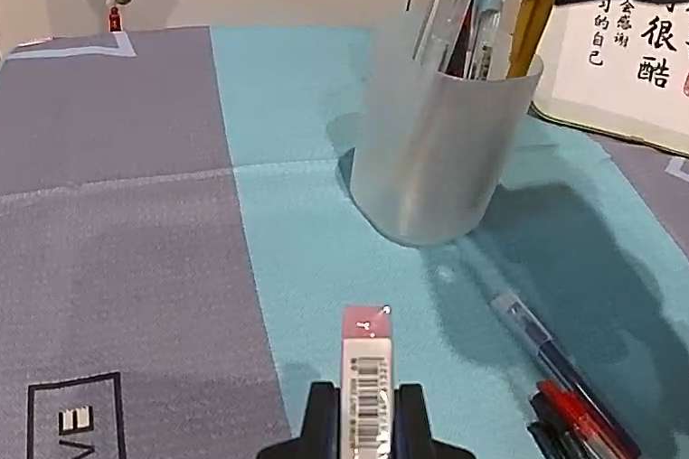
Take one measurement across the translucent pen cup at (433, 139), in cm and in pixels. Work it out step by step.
True size ≈ 7.0 cm
Endpoints: (361, 118), (506, 161)
Size in pixels = √((506 − 361)² + (161 − 118)²) = 151 px
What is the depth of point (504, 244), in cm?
28.5
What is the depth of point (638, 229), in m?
0.315
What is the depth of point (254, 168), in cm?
29.2
